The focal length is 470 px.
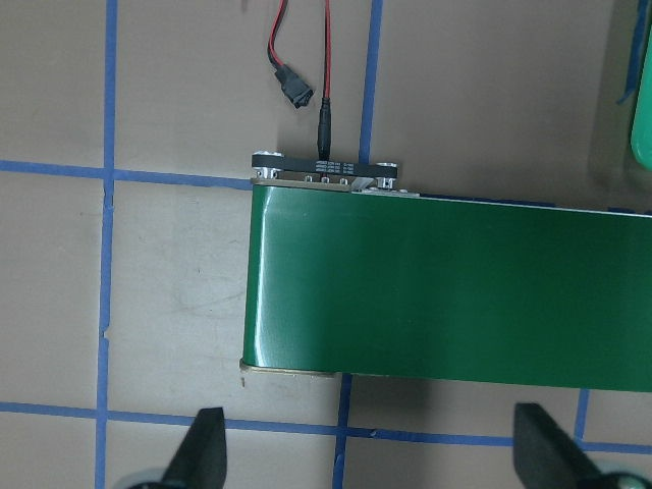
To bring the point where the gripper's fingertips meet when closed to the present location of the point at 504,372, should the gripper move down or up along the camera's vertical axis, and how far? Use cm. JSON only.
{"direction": "down", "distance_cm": 4.8}

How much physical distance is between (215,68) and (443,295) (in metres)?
0.288

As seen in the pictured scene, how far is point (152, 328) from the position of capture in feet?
1.514

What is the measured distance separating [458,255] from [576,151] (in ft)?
0.561

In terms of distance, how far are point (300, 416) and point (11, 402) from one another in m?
0.288

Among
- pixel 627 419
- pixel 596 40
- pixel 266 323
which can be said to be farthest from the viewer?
pixel 627 419

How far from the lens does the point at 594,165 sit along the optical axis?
1.469ft

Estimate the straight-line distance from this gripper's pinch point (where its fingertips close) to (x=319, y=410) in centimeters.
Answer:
33.1

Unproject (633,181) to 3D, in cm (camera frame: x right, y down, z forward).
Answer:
(29.1, -6.2, 45.0)

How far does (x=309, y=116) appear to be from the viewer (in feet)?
1.442

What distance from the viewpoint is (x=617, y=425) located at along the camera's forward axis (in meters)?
0.477

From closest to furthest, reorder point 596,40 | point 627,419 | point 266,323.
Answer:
point 266,323
point 596,40
point 627,419

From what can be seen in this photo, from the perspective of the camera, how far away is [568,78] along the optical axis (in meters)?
0.439

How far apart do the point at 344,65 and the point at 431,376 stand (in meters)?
0.287

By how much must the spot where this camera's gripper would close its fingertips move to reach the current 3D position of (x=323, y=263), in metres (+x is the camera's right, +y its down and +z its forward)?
(-0.017, -0.044, 0.224)

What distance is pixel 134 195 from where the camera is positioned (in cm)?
44.7

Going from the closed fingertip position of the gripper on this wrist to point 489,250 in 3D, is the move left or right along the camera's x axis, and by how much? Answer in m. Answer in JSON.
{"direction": "right", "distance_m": 0.119}

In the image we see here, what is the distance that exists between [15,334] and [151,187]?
199 millimetres

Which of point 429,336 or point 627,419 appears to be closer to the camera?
point 429,336

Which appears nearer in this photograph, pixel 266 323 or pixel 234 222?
pixel 266 323

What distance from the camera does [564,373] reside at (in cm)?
39.6

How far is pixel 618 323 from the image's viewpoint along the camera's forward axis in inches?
15.50

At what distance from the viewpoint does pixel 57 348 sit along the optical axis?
463 mm

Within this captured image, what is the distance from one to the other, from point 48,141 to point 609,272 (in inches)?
20.11

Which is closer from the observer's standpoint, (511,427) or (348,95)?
(348,95)

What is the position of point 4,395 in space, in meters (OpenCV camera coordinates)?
(-0.323, 0.149, 0.468)

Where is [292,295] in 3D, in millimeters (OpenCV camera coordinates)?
(-29, 41, 387)
